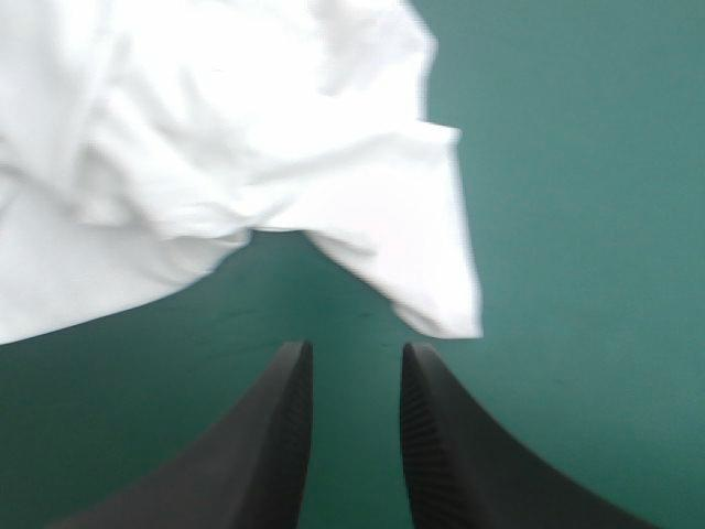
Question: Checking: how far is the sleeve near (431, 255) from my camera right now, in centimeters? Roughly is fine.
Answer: 26

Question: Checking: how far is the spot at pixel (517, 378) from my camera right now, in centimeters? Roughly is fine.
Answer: 27

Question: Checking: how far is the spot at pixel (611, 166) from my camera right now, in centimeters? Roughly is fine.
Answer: 27

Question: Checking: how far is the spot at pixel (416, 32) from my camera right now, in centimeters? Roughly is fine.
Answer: 26

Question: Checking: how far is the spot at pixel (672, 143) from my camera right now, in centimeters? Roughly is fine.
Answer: 27

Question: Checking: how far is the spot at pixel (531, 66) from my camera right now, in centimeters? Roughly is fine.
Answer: 27

